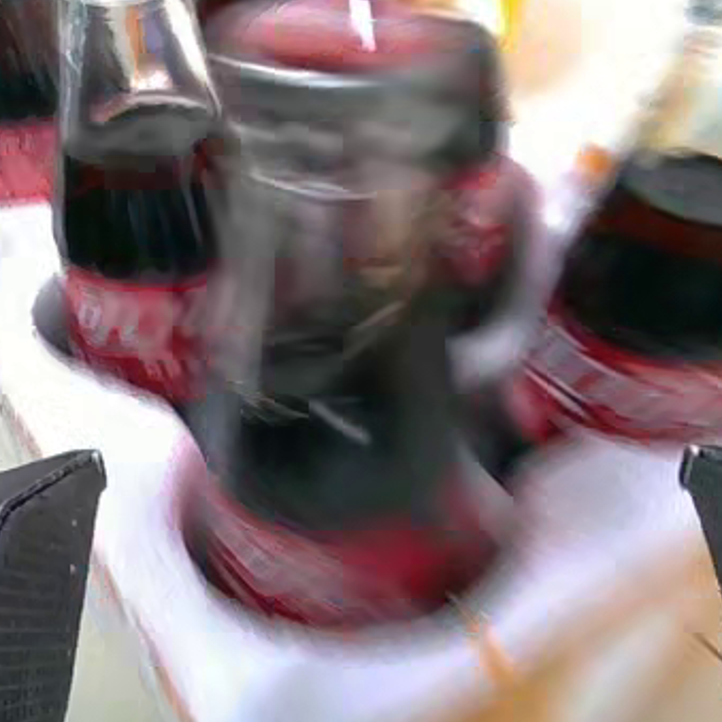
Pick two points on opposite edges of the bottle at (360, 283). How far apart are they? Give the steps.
Real size ≈ 8.8 cm
Opposite edges: (336, 627), (380, 1)
Apparent size = √((380 − 336)² + (627 − 1)²) = 628 px
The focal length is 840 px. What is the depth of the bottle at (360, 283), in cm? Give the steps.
Depth = focal length × real size ÷ apparent size = 840 × 8.8 ÷ 628 = 11.8 cm
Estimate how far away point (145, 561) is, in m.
0.14
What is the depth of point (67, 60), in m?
0.16
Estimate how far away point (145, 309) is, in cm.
17.8
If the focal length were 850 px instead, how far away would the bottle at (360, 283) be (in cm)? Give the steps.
Depth = focal length × real size ÷ apparent size = 850 × 8.8 ÷ 628 = 11.9 cm
